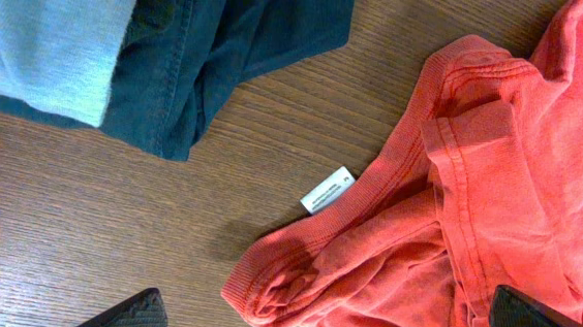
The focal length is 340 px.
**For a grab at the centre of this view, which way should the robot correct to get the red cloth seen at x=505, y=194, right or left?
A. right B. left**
A. right

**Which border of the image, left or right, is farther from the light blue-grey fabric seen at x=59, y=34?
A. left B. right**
B. right

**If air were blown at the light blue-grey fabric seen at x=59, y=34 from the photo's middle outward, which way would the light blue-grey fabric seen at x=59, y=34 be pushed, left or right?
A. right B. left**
B. left

